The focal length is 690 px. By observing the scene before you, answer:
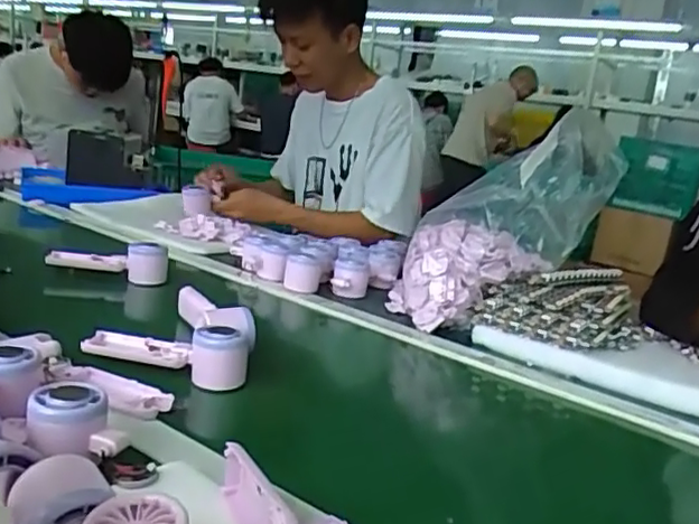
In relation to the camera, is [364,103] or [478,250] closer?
[478,250]

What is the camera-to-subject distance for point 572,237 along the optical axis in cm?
96.6

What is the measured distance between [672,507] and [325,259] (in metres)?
0.616

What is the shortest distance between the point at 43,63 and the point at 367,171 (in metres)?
1.210

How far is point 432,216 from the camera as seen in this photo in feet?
3.319

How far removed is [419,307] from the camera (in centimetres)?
94.3

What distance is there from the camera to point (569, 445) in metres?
0.910

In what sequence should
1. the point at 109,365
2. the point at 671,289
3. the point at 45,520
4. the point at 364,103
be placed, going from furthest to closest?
the point at 364,103 > the point at 671,289 > the point at 109,365 > the point at 45,520

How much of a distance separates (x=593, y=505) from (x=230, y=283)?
0.641 meters

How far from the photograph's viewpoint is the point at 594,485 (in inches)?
36.37

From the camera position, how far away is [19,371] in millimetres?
569

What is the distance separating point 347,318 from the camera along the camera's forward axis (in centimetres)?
101.3

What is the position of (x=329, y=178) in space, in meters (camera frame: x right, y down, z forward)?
(-0.042, -0.178, 1.462)

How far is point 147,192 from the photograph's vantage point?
146.1 cm

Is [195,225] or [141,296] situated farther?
[195,225]

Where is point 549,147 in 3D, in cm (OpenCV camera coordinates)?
(26.1, -15.0, 89.1)

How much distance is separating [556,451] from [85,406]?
2.123ft

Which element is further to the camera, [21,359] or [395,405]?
[395,405]

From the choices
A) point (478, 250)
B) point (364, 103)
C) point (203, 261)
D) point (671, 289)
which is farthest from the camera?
point (364, 103)

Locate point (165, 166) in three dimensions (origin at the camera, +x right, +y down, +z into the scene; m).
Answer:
(-0.476, -0.248, 1.788)

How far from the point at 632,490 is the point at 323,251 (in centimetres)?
58.2

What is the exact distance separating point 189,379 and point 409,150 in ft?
2.510

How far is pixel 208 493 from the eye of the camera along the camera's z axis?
0.487 m
